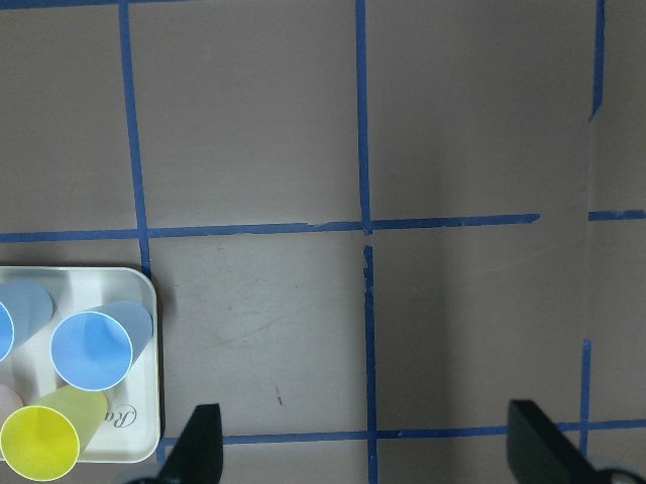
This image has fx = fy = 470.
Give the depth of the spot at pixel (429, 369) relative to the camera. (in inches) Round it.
20in
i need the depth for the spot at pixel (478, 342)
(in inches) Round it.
20in
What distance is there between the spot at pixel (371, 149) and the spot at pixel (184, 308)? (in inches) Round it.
10in
